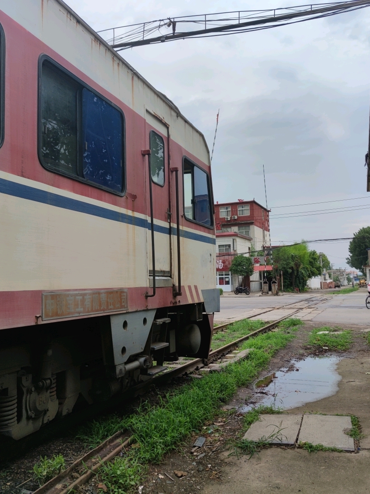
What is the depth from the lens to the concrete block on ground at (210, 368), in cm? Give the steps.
Edge pixels: (200, 369), (221, 367)
True size across the view: about 34.4 cm
Size in pixels = sqrt((221 - 200)^2 + (369 - 367)^2) = 21 px
Focal length: about 440 px
Depth = focal length * true size / size in pixels = 440 * 34.4 / 21 = 720.8 cm
